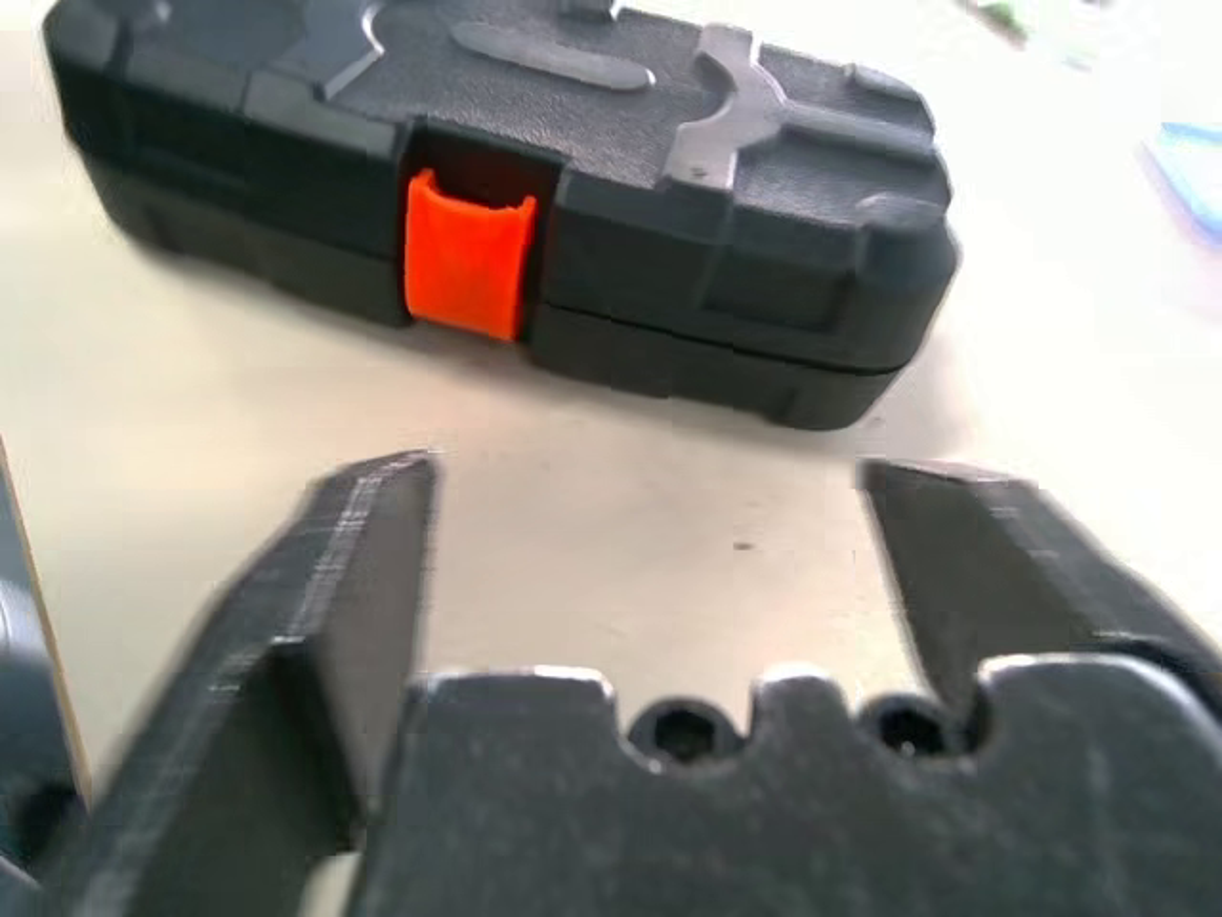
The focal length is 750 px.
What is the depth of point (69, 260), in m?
0.206
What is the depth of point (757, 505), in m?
0.175
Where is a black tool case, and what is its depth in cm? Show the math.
Location: (573, 211)
Edges: (50, 68), (953, 270)
Apparent size = √((953 − 50)² + (270 − 68)²) = 925 px
True size ≈ 22.2 cm
Distance from the camera = focal length × true size / apparent size = 750 × 22.2 / 925 = 18.0 cm
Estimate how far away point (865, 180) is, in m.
0.186
